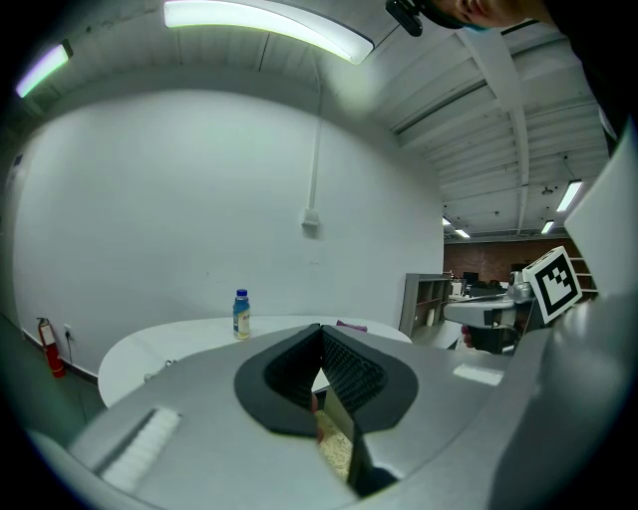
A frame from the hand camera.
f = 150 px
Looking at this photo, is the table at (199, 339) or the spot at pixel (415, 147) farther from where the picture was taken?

the spot at pixel (415, 147)

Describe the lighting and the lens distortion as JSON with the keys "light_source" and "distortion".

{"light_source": "overhead ceiling lights", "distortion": "strong fisheye"}

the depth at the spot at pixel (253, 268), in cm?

80.8 centimeters

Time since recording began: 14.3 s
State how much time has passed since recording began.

14.3 seconds have passed since recording began.

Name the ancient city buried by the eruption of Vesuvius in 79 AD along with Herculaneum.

Pompeii

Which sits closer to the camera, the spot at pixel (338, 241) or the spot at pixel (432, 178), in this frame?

the spot at pixel (338, 241)

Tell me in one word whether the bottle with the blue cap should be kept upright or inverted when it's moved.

Upright

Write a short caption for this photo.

Robot gripper in a white-walled workspace

